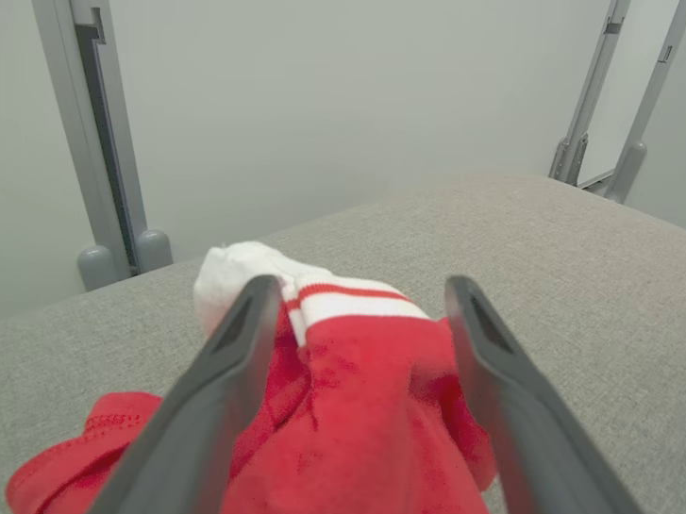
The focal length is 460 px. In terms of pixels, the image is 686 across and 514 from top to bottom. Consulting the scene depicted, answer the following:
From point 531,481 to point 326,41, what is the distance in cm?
64.8

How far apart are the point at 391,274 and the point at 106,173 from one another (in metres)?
0.399

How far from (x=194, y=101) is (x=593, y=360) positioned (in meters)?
0.509

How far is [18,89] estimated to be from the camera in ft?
1.510

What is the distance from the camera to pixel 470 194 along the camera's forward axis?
45.9cm

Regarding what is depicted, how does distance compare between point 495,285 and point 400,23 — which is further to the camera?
point 400,23

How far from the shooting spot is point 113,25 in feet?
1.580

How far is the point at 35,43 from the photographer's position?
0.449 meters

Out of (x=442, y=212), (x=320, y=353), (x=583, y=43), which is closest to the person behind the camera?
(x=320, y=353)

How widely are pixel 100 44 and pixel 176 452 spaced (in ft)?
1.757

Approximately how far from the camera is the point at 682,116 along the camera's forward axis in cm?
82.7

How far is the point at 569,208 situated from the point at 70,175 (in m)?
0.536

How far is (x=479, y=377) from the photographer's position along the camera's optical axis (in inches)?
3.16

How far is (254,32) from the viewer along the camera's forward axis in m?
0.563

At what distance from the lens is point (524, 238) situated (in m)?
0.386

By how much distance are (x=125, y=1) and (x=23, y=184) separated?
0.219m

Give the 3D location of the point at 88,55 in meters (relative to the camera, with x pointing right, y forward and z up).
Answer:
(-0.260, 0.483, 0.207)

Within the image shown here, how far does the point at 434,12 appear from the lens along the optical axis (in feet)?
2.281

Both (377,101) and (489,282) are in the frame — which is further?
(377,101)

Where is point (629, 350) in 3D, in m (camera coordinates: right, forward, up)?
(0.181, 0.277, -0.059)

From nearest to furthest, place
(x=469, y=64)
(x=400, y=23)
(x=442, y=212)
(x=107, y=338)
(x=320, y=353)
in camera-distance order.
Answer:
(x=320, y=353)
(x=107, y=338)
(x=442, y=212)
(x=400, y=23)
(x=469, y=64)

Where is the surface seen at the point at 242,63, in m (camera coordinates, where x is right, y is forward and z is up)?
(-0.123, 0.573, 0.237)

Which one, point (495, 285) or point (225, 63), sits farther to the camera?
point (225, 63)
